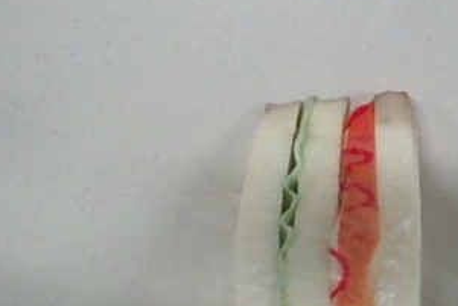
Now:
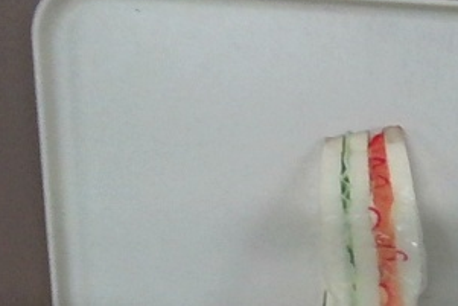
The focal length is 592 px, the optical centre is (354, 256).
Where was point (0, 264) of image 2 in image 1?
out of view
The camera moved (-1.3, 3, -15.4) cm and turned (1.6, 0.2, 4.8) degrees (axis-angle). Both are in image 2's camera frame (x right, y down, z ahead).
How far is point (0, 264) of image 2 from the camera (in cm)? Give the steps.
In image 1: out of view, so can't triangulate
Estimated depth ≈ 36.7 cm
